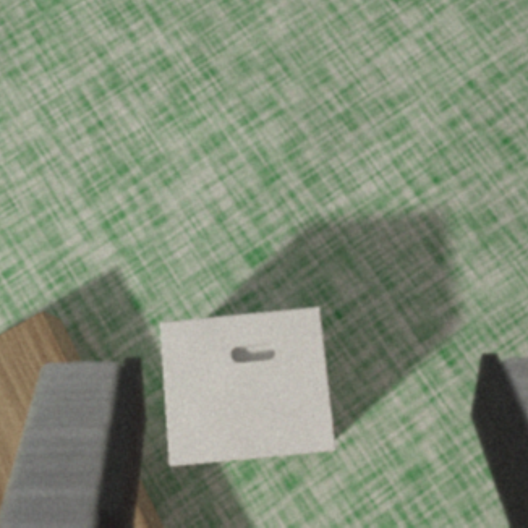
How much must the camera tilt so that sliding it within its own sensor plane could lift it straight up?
About 79°.

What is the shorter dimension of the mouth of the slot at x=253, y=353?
About 7 millimetres.

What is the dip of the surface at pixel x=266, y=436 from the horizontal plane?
About 0°.

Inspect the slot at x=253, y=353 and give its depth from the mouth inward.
About 7 millimetres.

